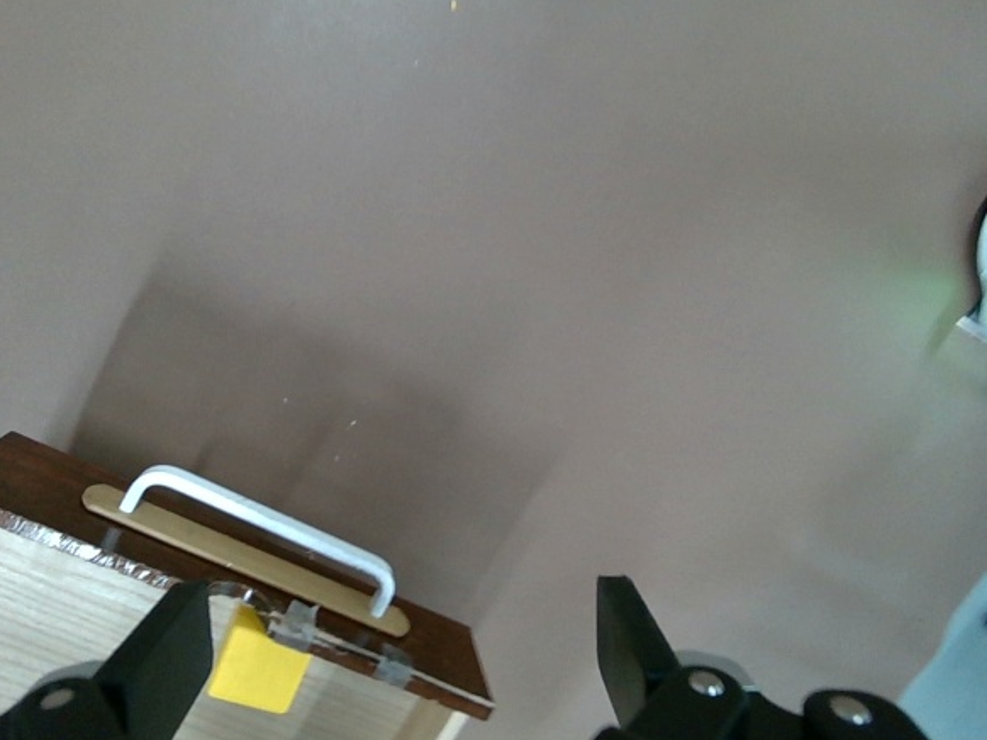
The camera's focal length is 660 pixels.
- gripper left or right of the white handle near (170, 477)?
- right
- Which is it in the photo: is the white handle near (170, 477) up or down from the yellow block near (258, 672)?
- up
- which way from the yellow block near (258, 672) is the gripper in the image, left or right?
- right
